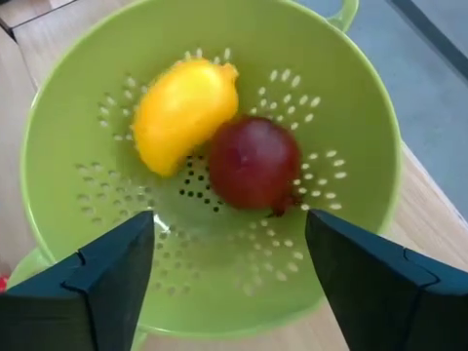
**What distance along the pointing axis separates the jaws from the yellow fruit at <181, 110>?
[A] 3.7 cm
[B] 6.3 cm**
[B] 6.3 cm

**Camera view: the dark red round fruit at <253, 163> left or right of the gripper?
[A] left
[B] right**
[B] right

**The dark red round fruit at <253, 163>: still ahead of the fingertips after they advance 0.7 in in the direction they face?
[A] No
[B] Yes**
[B] Yes

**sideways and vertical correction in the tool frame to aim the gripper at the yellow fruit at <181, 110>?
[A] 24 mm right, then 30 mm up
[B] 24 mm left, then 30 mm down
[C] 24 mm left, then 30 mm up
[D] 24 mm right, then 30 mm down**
[C] 24 mm left, then 30 mm up

